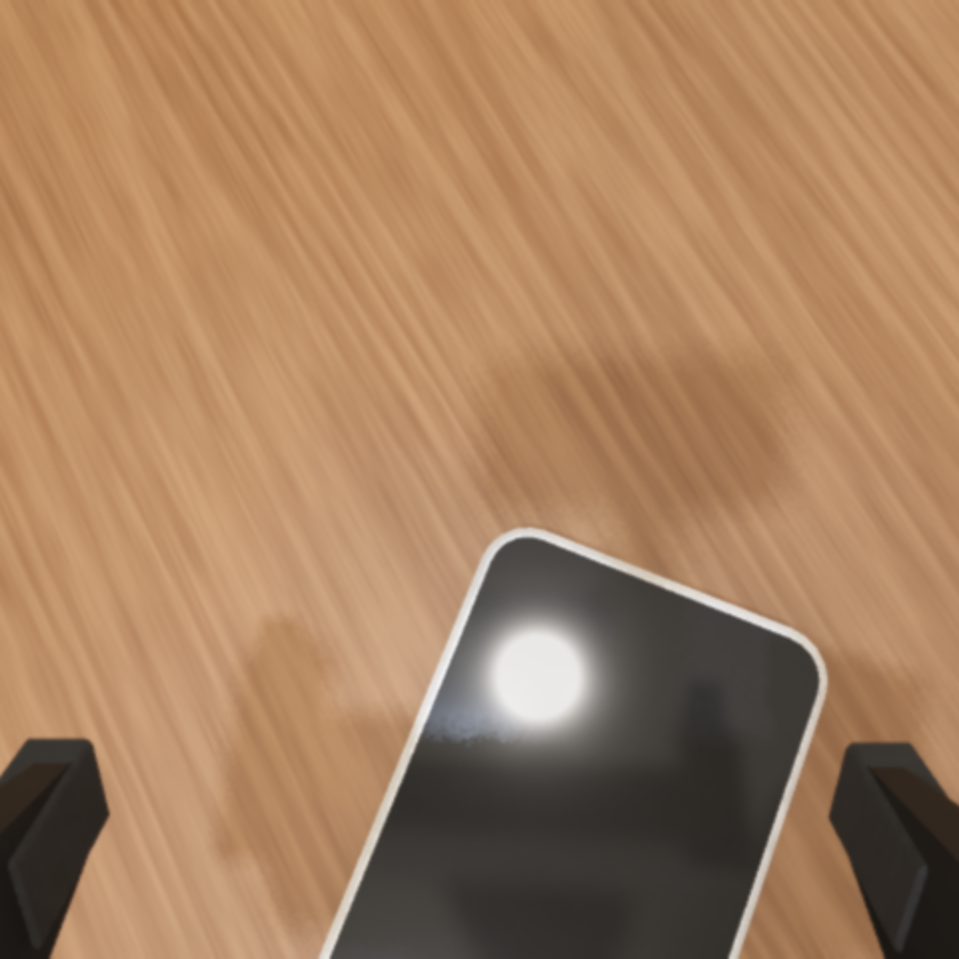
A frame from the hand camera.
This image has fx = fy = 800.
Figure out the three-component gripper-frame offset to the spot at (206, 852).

That's 2.3 inches to the left, 2.5 inches down and 1.7 inches forward.

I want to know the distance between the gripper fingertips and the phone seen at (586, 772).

2.4 inches from the fingertips.

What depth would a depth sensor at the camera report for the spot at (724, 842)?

The camera is 6.2 inches from the spot at (724, 842).

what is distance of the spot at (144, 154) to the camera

About 8.0 inches.

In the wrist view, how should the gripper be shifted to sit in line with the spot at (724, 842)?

Translate 1.9 inches to the right and 1.9 inches down.

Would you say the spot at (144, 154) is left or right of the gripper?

The answer is left.

